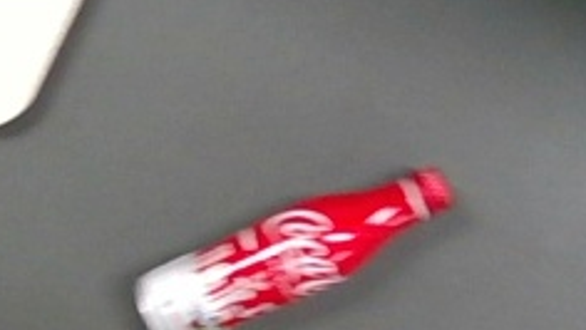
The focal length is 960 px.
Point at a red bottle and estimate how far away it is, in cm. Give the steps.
Position in the image: (306, 249)
Edge pixels: (146, 321), (447, 185)
Apparent size = sqrt((447 - 146)^2 + (321 - 185)^2) = 330 px
True size: about 19.3 cm
Distance = focal length * true size / apparent size = 960 * 19.3 / 330 = 56.1 cm
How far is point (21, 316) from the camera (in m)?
0.596
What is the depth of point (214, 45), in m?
0.579
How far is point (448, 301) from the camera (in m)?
0.592
